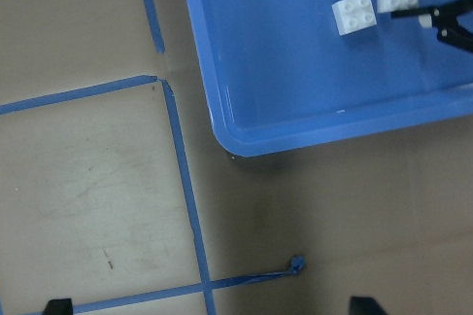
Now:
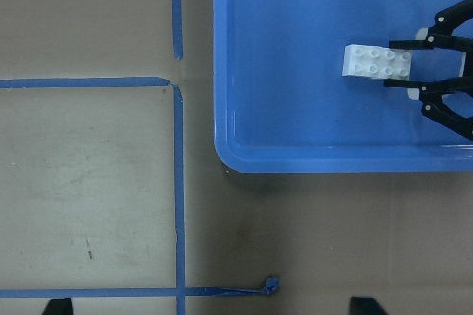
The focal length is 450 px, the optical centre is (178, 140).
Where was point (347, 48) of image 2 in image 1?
[334, 6]
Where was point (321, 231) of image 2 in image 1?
[341, 201]
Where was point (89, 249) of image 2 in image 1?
[108, 259]
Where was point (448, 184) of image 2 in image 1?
[465, 129]
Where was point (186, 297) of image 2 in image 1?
[214, 291]
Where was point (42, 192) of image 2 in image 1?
[51, 212]
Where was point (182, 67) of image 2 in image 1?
[166, 60]
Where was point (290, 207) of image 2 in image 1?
[304, 182]
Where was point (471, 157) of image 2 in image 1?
out of view
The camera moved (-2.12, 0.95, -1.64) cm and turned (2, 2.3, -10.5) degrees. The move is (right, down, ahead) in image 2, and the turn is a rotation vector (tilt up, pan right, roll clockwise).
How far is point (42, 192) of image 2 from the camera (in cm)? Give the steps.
Match in image 1: (51, 212)
Lens distortion: small
Without the rotation = (51, 212) rotated by (-2, -2.3, 10.5) degrees = (18, 203)
Parallax in x = 18 - 42 = -24 px
Pixels from centre = 18 - 178 = -160 px
Depth = (focal length * move right - pixels from centre * move ahead) / parallax = (450 * (-2.12) - (-160) * (-1.64)) / (-24) = (-954 - 262.4) / (-24) = -1216.4 / (-24) = 50.7 cm
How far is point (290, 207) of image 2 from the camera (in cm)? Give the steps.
Match in image 1: (304, 182)
Lens distortion: small
Without the rotation = (304, 182) rotated by (-2, -2.3, 10.5) degrees = (274, 218)
Parallax in x = 274 - 290 = -16 px
Pixels from centre = 274 - 178 = 96 px
Depth = (focal length * move right - pixels from centre * move ahead) / parallax = (450 * (-2.12) - 96 * (-1.64)) / (-16) = (-954 - (-157.44)) / (-16) = -796.56 / (-16) = 49.8 cm
